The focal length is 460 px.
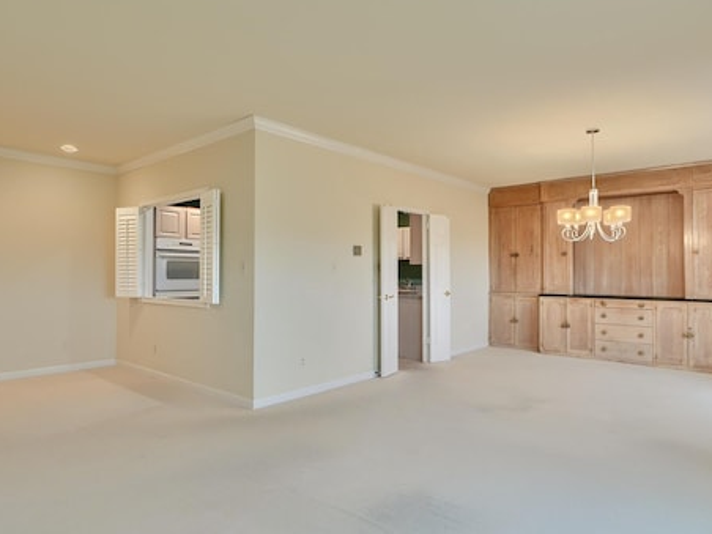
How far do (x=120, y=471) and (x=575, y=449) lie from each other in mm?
3130

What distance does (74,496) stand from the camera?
270 cm

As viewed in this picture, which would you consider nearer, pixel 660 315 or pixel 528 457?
pixel 528 457

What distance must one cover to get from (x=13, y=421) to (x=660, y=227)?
26.8 ft

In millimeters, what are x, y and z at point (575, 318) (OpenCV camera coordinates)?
(3354, 791, 6952)

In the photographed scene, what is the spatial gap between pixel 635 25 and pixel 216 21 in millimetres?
2435

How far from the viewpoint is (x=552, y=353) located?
7123mm

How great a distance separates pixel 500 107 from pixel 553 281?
4.19m

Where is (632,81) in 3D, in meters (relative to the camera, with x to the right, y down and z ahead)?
(2.08, -1.40, 3.42)

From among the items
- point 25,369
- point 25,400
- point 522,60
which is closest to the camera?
point 522,60

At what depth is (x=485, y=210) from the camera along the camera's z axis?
7951 millimetres

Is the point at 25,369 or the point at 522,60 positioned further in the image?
the point at 25,369

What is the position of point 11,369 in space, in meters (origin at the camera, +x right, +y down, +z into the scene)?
(-4.06, 1.21, 5.60)

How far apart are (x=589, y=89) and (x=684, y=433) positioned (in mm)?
2846

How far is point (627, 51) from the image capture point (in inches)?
116

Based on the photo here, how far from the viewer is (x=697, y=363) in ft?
19.5

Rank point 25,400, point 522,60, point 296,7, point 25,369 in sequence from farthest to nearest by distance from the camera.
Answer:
point 25,369
point 25,400
point 522,60
point 296,7

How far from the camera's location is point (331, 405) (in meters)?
4.46

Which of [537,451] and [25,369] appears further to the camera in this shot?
[25,369]

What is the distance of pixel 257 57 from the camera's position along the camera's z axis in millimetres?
3134

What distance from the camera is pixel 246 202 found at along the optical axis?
14.7ft

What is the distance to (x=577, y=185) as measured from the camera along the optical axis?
7083 millimetres

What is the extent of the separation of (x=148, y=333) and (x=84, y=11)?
4.03m
